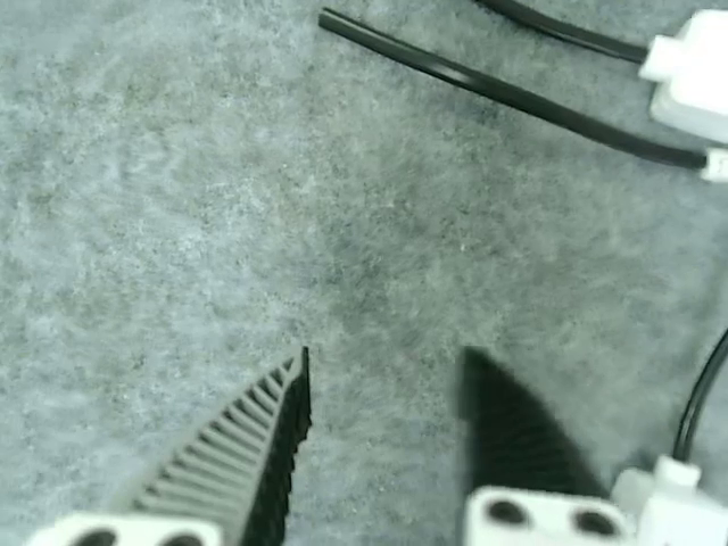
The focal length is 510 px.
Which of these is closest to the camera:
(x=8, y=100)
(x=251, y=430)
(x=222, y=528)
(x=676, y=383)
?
(x=222, y=528)

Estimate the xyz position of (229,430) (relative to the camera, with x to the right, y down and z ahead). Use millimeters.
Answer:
(-25, 29, 96)

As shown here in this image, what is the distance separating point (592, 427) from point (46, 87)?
192mm

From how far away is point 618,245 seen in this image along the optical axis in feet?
0.531

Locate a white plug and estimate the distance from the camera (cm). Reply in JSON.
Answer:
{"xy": [689, 76], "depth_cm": 14.3}

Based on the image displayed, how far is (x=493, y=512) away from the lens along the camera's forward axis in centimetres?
7.4

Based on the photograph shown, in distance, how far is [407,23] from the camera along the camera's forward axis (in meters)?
0.151

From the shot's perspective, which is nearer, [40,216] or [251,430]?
[251,430]

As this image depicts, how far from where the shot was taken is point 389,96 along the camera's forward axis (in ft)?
0.498

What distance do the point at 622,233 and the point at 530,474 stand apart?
0.348ft

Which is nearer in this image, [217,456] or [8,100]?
[217,456]

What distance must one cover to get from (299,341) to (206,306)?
0.029m

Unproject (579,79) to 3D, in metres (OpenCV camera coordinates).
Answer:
(0.066, -0.059, 0.157)

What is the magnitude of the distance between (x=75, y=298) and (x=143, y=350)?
2.4cm

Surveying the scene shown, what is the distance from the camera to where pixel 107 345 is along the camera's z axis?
15.1 cm

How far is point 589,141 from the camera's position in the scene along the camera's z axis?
158mm

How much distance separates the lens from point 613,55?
0.152m

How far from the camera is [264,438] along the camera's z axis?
0.094 meters
